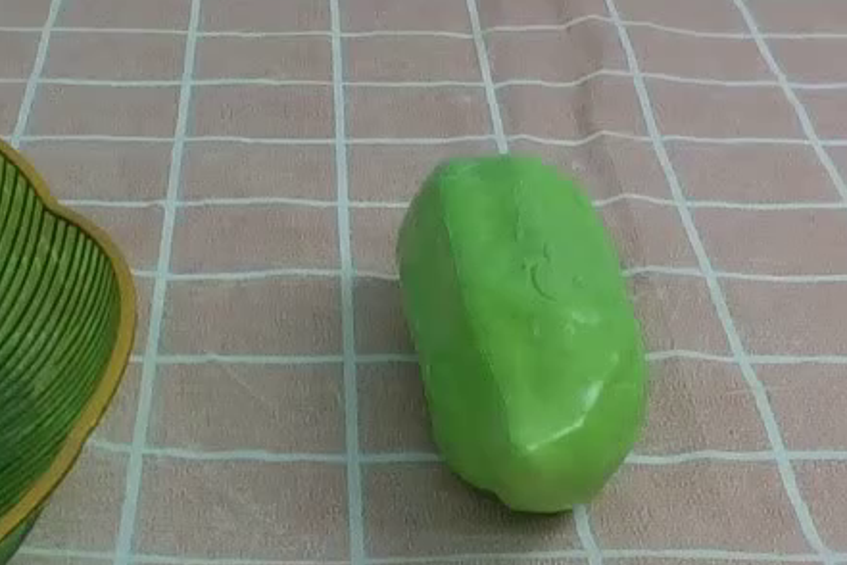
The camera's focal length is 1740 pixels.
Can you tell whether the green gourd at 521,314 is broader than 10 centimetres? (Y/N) N.
